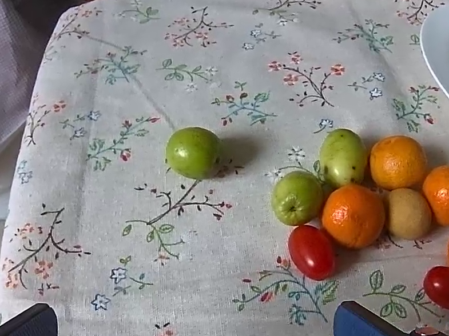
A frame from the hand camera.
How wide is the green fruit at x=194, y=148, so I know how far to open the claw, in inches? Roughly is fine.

1 inch

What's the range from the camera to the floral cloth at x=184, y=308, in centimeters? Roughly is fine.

20 centimeters

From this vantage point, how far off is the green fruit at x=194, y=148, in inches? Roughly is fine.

9 inches

